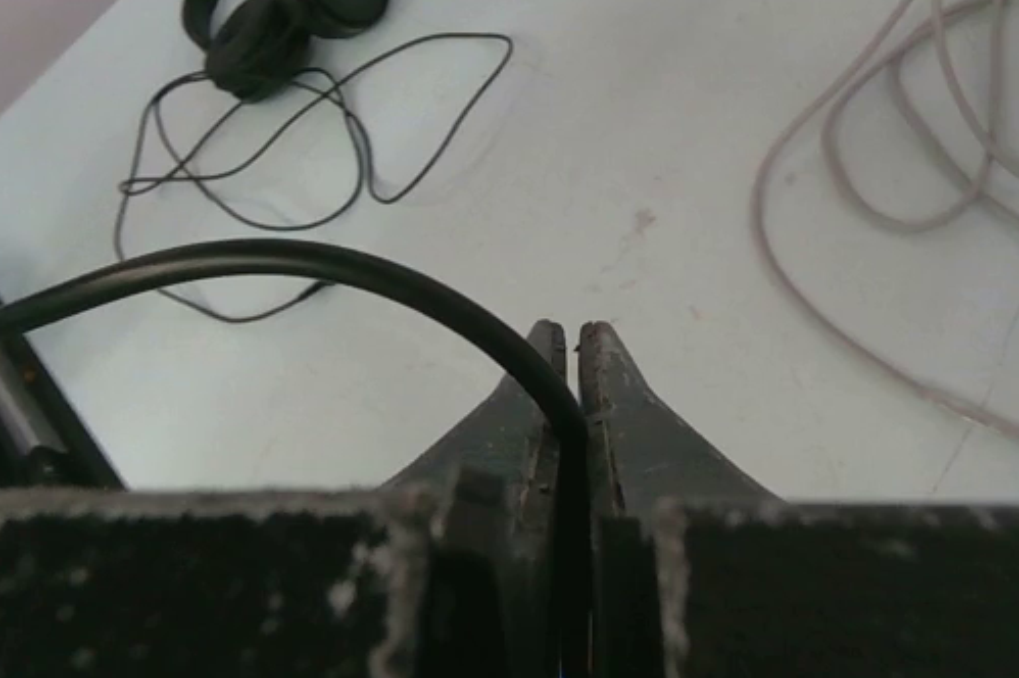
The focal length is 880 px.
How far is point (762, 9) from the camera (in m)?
0.461
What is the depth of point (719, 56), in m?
0.455
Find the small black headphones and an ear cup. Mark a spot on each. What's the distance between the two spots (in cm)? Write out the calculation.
Small black headphones: pixel (325, 5), depth ≈ 52.1 cm
Ear cup: pixel (260, 47), depth ≈ 52.4 cm
Offset in the image plane ≈ 4.7 cm
Depth offset = 52.4 - 52.1 = 0.3 cm
Straight-line distance = √(offset in the image plane² + depth offset²) = √(4.7² + 0.3²) = 4.7 cm
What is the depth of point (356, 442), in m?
0.421
